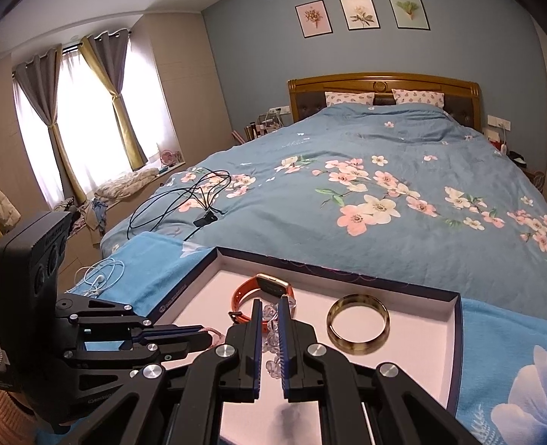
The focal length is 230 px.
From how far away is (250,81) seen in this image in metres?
2.324

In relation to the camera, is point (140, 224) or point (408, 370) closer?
point (408, 370)

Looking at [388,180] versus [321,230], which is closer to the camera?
[321,230]

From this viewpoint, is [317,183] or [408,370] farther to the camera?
[317,183]

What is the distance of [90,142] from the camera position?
172.5 cm

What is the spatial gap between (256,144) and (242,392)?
1.398m

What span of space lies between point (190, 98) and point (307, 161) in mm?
2159

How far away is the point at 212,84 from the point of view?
242.3 centimetres

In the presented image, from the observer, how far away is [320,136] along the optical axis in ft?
3.591

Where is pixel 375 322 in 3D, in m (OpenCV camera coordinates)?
(0.099, 0.094, 0.194)

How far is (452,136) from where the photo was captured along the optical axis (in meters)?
1.084

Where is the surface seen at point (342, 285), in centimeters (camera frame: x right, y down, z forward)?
(7.2, 6.4, 22.9)

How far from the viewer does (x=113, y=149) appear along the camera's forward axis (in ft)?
6.477

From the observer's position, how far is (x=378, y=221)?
1.419 ft

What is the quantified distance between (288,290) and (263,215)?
12.14 inches

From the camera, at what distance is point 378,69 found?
158.6 cm

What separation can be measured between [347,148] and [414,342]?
0.778m
